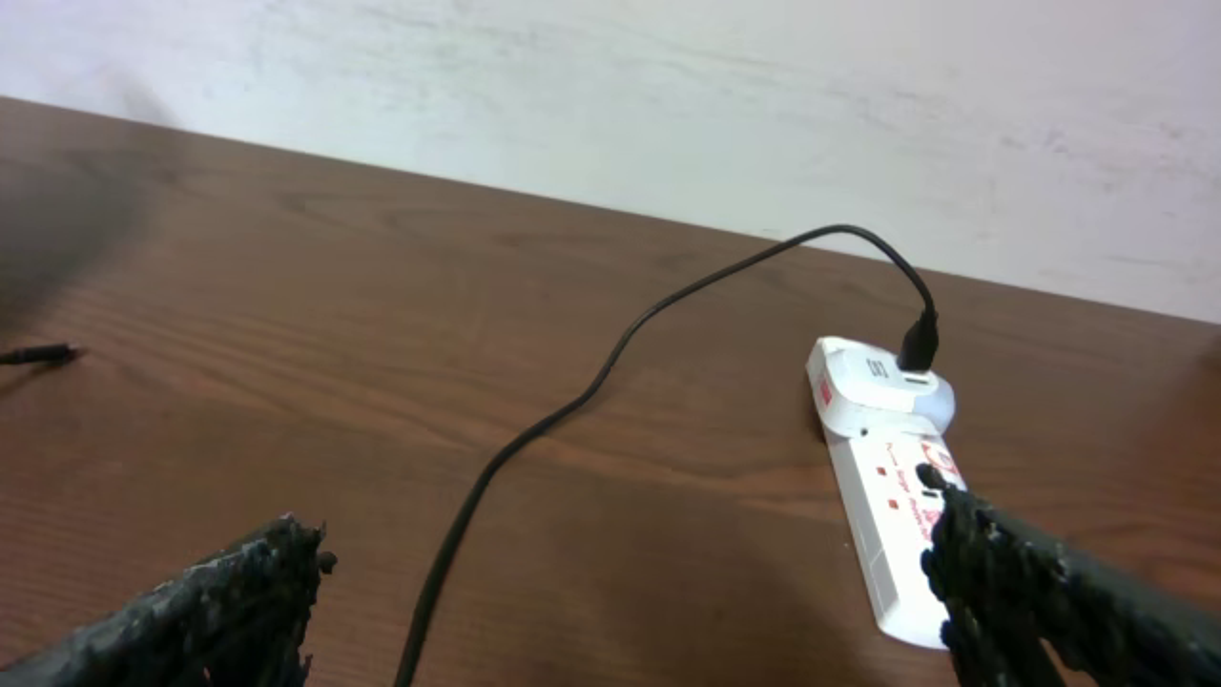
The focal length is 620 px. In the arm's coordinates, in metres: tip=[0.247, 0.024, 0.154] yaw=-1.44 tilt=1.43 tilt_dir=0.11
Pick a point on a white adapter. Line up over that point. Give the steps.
White adapter: pixel (884, 407)
Where the gripper would land: below the picture
Error right in the picture ≈ 0.163 m
Error up in the picture ≈ 0.195 m
Picture right, in the arm's axes = (cos(yaw), sin(yaw)) = (cos(-1.44), sin(-1.44)) = (0.130, -0.991)
Picture up, in the arm's axes = (-sin(yaw), cos(yaw)) = (0.991, 0.130)
Move = error right · picture right + error up · picture up = 0.163 · (0.130, -0.991) + 0.195 · (0.991, 0.130) = (0.214, -0.136) m
Goal = tip + move = (0.247, 0.024) + (0.214, -0.136) = (0.461, -0.112) m
Distance to move = √(0.214² + (-0.136)²) = 0.254 m
Lined up before the move (within 0.02 m)? 0.254 ≥ 0.02, so no
